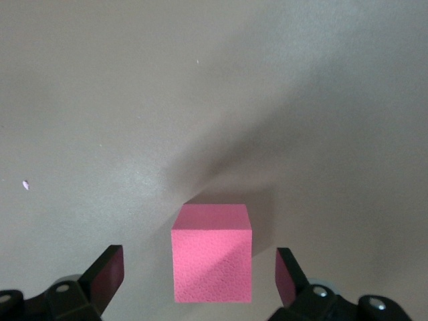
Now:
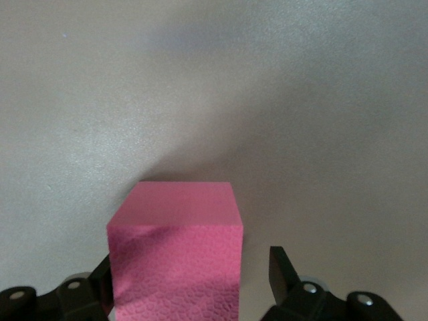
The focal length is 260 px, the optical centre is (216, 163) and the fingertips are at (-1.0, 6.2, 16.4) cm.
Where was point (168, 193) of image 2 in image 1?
[206, 211]
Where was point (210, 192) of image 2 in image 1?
[231, 210]
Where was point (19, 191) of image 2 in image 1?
[112, 214]
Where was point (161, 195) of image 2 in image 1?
[202, 212]
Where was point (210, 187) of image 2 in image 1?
[232, 207]
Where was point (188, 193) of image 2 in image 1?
[217, 211]
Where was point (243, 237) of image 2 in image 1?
[253, 237]
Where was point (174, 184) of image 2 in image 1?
[208, 205]
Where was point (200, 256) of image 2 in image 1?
[225, 249]
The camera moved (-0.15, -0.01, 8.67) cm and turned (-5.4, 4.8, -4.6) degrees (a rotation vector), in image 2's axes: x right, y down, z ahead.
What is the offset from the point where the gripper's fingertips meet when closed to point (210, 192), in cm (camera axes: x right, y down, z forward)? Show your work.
Same point in image 1: (231, 210)
Lens distortion: small, but the point shifts too little to triangulate reliably
Depth by eye ≈ 15.4 cm
Right of the camera = (x - centre x) · depth / focal length = (210 - 216) · 15.4 / 260 = -0.4 cm
Down from the camera = (y - centre y) · depth / focal length = (192 - 163) · 15.4 / 260 = 1.7 cm
Offset = (right, down, depth) - fingertips = (-0.4, 1.7, 15.4) - (-1.0, 6.2, 16.4) = (0.6, -4.5, -1.0) cm
Would the fingertips close on that exact spot? no
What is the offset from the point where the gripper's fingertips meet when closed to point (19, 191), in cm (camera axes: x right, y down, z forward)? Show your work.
Same point in image 1: (112, 214)
Lens distortion: small
Corrected for the turn = (112, 214) rotated by (5.4, -4.8, 4.6) degrees = (84, 181)
Parallax in x = 84 - 19 = 65 px
Pixels from centre = 84 - 216 = -132 px
Depth = (focal length · move right - pixels from centre · move ahead) / parallax = (260 · (-0.15) - (-132) · 8.67) / 65 = (-39 - (-1144.44)) / 65 = 1105.44 / 65 = 17.0 cm
Right of the camera ≈ -13.1 cm
Down from the camera ≈ 1.9 cm
Offset = (right, down, depth) - fingertips = (-13.1, 1.9, 17.0) - (-1.0, 6.2, 16.4) = (-12.1, -4.3, 0.6) cm
Would the fingertips close on that exact spot? no
